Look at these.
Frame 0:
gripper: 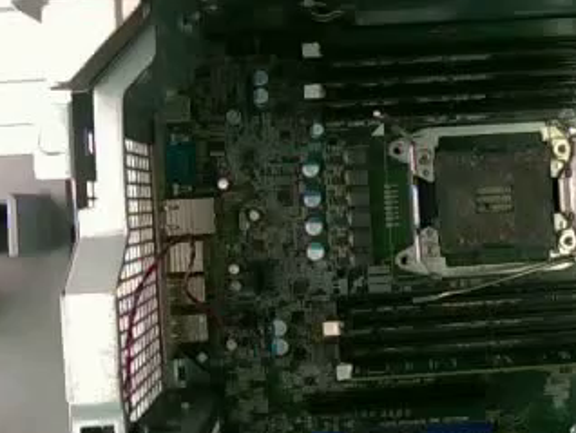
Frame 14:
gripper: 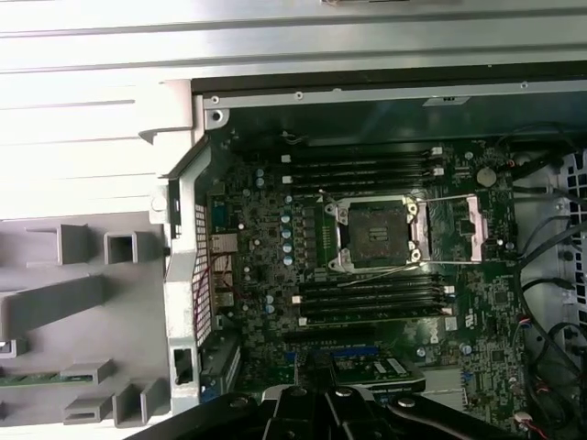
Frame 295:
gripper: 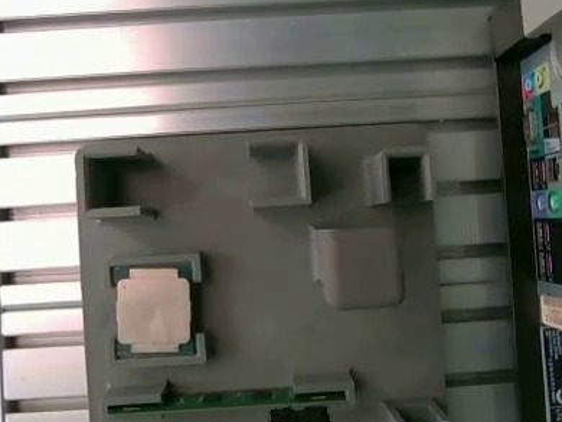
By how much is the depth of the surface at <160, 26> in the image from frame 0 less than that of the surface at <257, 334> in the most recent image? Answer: 11.2 cm
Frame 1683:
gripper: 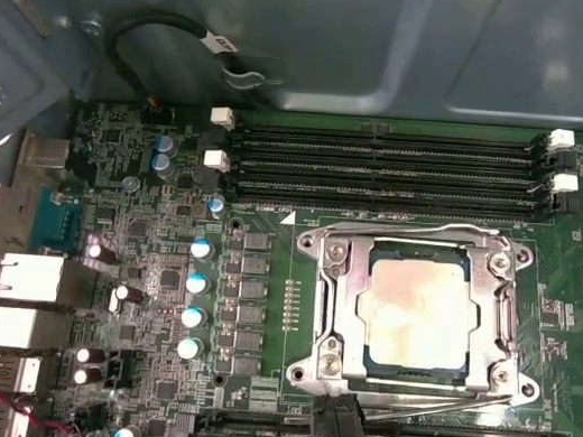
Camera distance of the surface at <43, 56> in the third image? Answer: Approximately 35.5 cm
